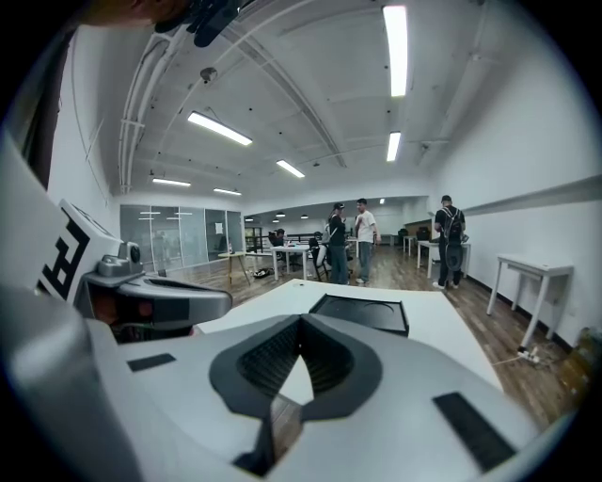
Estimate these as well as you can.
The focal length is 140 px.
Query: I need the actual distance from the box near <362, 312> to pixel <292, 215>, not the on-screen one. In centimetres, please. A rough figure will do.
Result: 547cm
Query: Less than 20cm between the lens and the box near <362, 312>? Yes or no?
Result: no
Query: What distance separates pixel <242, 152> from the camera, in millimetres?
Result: 3409mm
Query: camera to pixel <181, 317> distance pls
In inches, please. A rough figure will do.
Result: 3in
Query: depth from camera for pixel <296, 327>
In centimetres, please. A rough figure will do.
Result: 10cm
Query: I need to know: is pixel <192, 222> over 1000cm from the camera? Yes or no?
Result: no
